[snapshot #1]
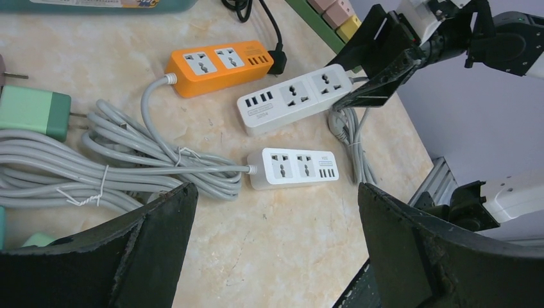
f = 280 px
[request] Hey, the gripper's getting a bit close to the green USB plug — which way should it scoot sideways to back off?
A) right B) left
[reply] A)
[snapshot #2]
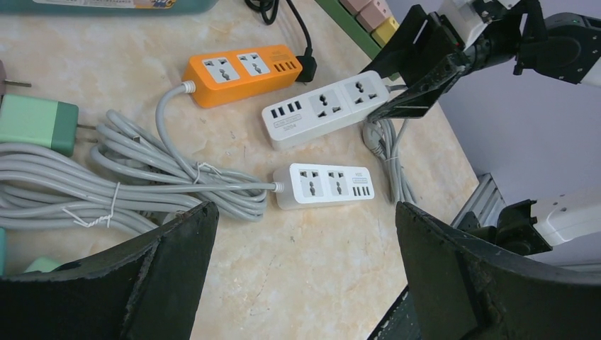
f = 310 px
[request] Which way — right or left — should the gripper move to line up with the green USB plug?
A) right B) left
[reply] B)
